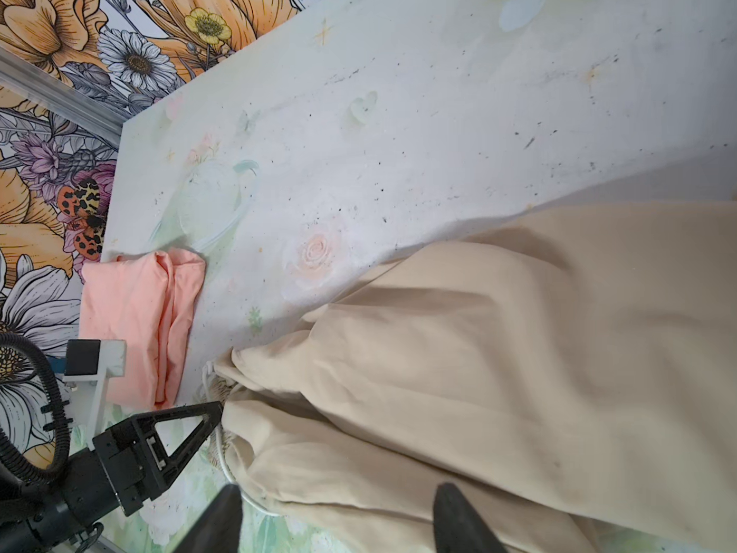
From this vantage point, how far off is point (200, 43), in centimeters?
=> 56.2
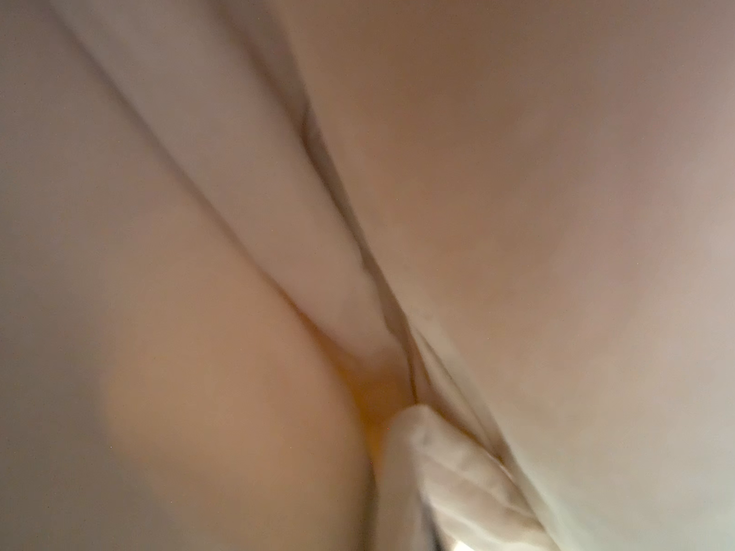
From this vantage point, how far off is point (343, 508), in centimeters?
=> 6.8
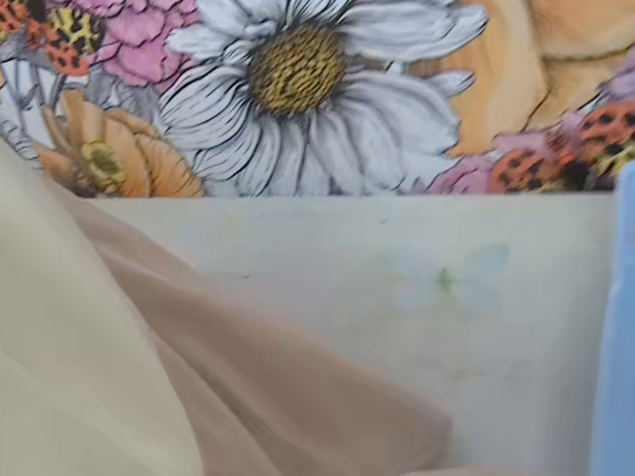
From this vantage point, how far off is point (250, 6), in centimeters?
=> 58.9
